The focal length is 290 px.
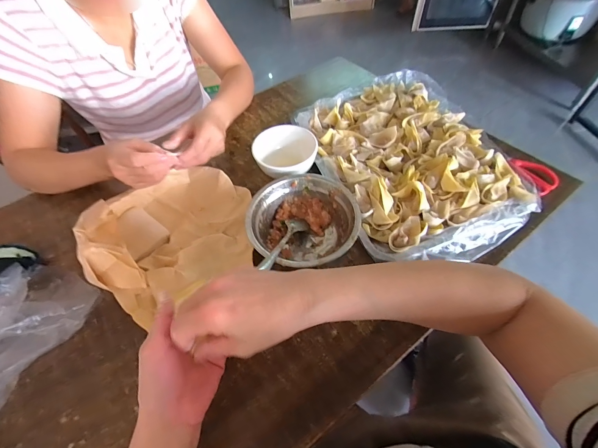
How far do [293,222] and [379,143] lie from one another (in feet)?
0.753

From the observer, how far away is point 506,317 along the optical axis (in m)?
0.247

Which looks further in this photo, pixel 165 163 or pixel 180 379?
pixel 165 163

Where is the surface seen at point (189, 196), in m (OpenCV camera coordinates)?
(-0.185, -0.047, 0.485)

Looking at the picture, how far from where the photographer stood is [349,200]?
41.3cm

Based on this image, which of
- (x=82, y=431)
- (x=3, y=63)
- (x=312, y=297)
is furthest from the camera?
(x=3, y=63)

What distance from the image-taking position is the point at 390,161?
18.68 inches

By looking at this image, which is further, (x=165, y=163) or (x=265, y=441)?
(x=165, y=163)

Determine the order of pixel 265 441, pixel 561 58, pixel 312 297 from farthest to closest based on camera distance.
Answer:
pixel 561 58 → pixel 265 441 → pixel 312 297

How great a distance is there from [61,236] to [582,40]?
113.96 inches

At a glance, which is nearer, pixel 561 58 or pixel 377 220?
pixel 377 220

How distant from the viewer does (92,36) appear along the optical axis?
1.770 ft

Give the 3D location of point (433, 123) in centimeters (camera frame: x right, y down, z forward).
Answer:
(24.9, -18.7, 53.2)

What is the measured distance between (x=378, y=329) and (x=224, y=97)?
1.567 ft

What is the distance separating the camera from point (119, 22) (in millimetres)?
557

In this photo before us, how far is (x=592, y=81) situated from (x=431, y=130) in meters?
2.110

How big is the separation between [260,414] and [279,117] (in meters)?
0.539

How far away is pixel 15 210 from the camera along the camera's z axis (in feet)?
1.666

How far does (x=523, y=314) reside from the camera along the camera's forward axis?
0.243 metres

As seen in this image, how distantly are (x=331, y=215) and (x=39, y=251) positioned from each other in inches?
18.14

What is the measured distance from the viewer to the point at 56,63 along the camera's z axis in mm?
515

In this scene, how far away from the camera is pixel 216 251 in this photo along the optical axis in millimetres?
421

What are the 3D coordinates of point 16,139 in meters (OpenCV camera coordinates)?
(-0.495, -0.148, 0.503)
